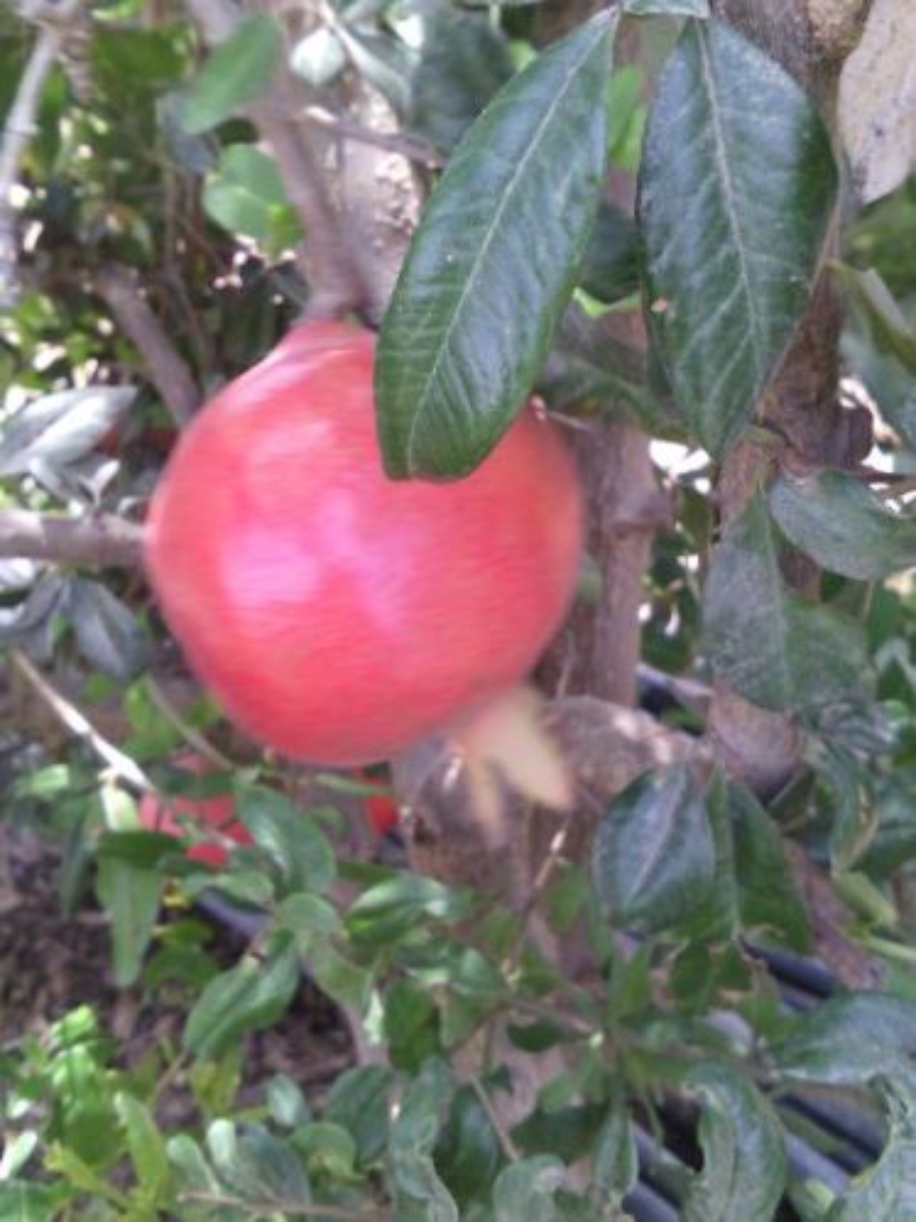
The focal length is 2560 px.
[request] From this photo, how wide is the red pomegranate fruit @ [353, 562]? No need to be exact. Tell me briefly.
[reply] Just about 77 mm.
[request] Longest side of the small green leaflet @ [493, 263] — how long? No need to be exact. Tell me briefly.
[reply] About 75 mm.
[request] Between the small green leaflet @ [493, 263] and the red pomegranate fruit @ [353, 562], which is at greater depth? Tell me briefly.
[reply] I think the red pomegranate fruit.
